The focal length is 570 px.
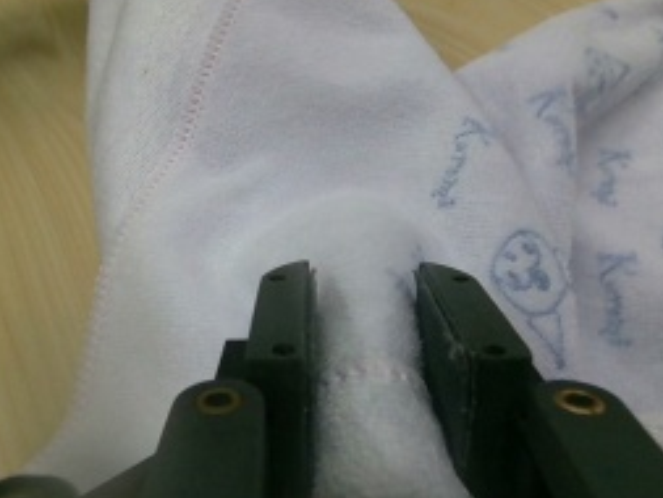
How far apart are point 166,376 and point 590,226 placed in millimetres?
130

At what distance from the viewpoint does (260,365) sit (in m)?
0.075

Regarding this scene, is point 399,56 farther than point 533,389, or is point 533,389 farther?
point 399,56

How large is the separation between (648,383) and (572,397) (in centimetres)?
7.4

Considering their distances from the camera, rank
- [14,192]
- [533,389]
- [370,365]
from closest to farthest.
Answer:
[533,389]
[370,365]
[14,192]

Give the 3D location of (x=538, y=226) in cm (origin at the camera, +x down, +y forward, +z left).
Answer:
(-0.6, 14.8, -5.3)

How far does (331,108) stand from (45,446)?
0.130 m

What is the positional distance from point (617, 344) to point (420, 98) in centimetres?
8.9

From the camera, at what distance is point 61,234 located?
0.724ft

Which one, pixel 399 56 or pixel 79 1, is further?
pixel 79 1

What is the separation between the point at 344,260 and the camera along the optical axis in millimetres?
124

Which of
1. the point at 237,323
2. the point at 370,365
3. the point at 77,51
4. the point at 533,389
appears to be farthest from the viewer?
the point at 77,51

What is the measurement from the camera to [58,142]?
26.1cm

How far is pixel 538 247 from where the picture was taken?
142mm

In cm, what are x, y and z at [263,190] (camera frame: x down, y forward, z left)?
(-1.7, 16.6, 2.0)

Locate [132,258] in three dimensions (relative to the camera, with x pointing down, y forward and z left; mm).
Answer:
(3, 162, 58)

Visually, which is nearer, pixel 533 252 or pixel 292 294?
pixel 292 294

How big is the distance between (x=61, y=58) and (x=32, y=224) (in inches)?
5.09

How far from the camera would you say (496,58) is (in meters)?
0.208

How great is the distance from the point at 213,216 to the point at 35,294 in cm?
8.6

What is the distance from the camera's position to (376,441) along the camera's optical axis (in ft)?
0.276

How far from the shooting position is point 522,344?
7.9cm

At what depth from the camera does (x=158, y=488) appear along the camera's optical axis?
2.14 inches
